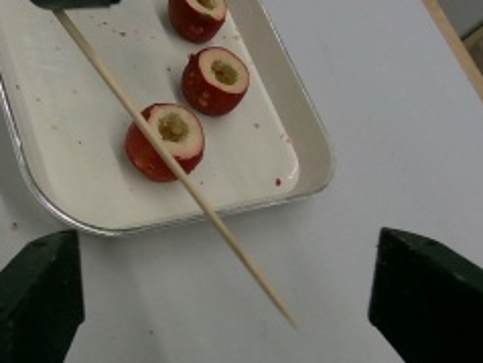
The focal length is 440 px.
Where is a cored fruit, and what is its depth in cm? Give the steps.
Location: (193, 29)
Edge pixels: (169, 13), (226, 13)
Span in the image = 226 - 169 = 57 px
Actual span ≈ 2.8 cm
Depth = focal length × actual span / span in the image = 440 × 2.8 / 57 = 21.6 cm
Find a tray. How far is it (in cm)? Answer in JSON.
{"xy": [268, 165], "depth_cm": 21.7}
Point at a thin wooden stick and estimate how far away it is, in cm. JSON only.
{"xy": [61, 17], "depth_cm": 10.0}
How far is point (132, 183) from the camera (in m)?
0.177
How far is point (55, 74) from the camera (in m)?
0.180
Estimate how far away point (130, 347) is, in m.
0.154
